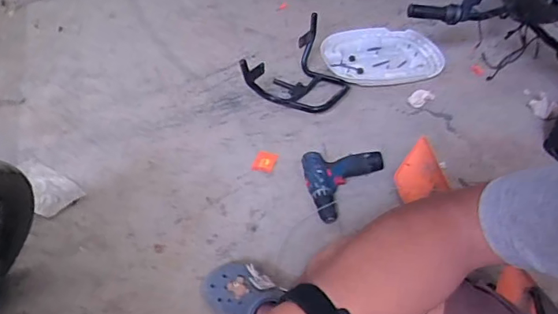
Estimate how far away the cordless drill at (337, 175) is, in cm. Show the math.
Edge pixels: (302, 167), (383, 167)
Real size ≈ 18.7 cm
Size in the image = 383 - 302 = 81 px
Focal length ≈ 460 px
Depth = focal length * real size / size in the image = 460 * 18.7 / 81 = 106.2 cm
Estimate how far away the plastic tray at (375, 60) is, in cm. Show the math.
Edge pixels: (321, 56), (444, 56)
Real size ≈ 38.5 cm
Size in the image = 444 - 321 = 123 px
Depth = focal length * real size / size in the image = 460 * 38.5 / 123 = 144.0 cm
